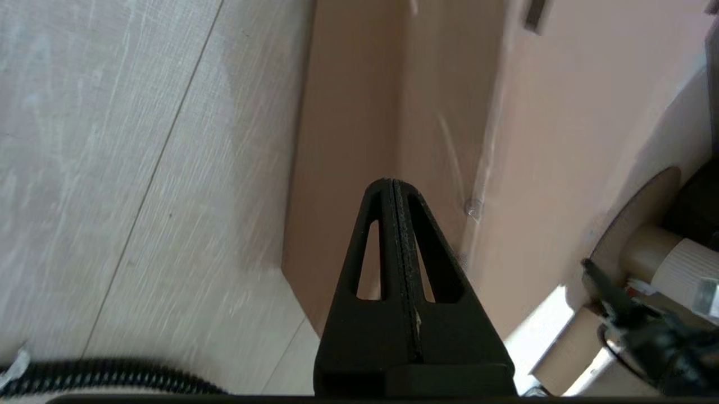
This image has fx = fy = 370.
pixel (168, 269)/pixel (68, 246) closer to camera:
Pixel (68, 246)
spatial distance pixel (68, 246) to pixel (69, 347):
94mm
pixel (217, 237) depth value:
291mm
pixel (69, 347) distance to camera:
271mm
depth difference (pixel (172, 352) farther than pixel (46, 218)):
114mm
pixel (169, 315) distance from pixel (46, 218):
126mm
